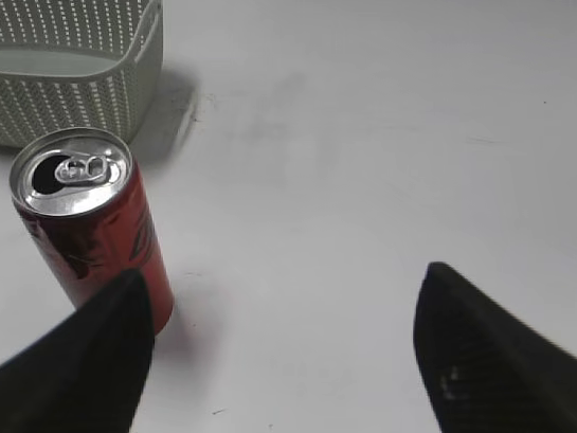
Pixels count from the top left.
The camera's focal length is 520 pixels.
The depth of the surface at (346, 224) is 0.393 m.
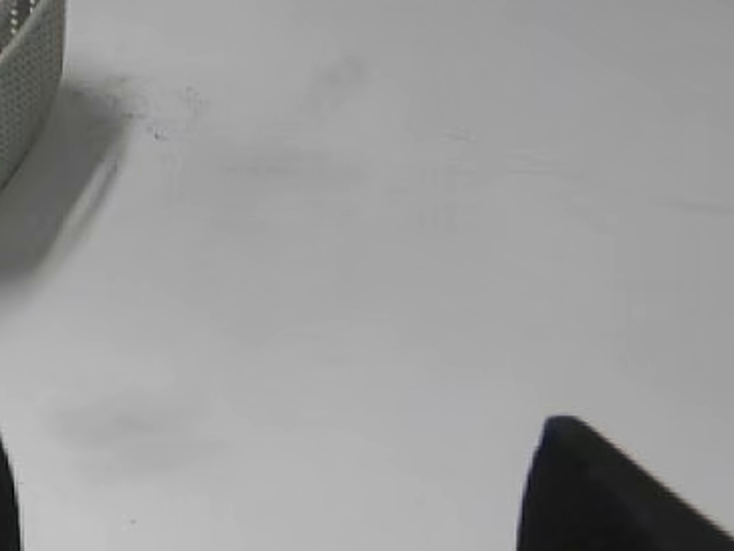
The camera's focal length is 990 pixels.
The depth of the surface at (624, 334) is 0.410 m.
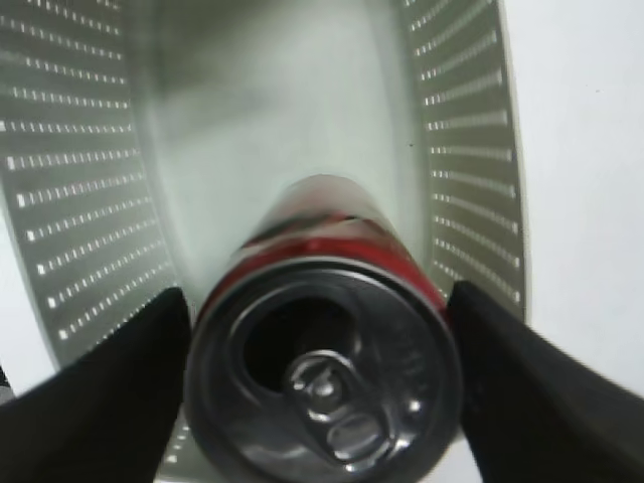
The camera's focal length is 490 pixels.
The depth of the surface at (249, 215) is 0.296 m.
